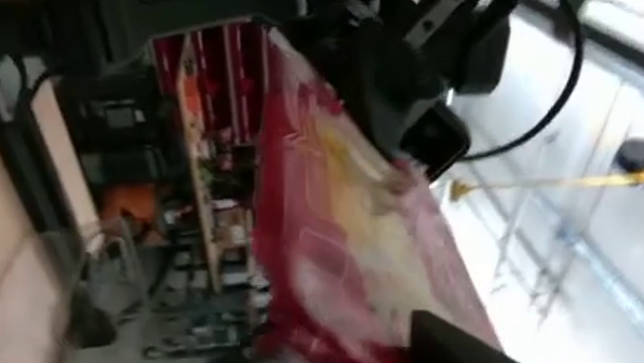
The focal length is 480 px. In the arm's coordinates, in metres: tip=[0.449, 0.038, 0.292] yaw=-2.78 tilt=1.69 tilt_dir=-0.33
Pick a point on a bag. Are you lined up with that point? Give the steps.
Bag: pixel (342, 233)
Going straight down, the gripper lands at: (348, 329)
Gap right in the image ≈ -0.022 m
Gap up in the image ≈ -0.007 m (measured in the arm's xy plane; from this camera angle, the point appears above the landing spot)
Image right, in the arm's axes = (cos(yaw), sin(yaw)) = (cos(-2.78), sin(-2.78)) = (-0.935, -0.354)
Image up, in the arm's axes = (-sin(yaw), cos(yaw)) = (0.354, -0.935)
Move = gap right × image right + gap up × image up = -0.022 × (-0.935, -0.354) + (-0.007) × (0.354, -0.935) = (0.018, 0.014) m
Target = tip + move = (0.449, 0.038) + (0.018, 0.014) = (0.467, 0.052) m
Distance to move = √(0.018² + 0.014²) = 0.023 m
Lined up (within 0.02 m)? 0.023 ≥ 0.02, so no
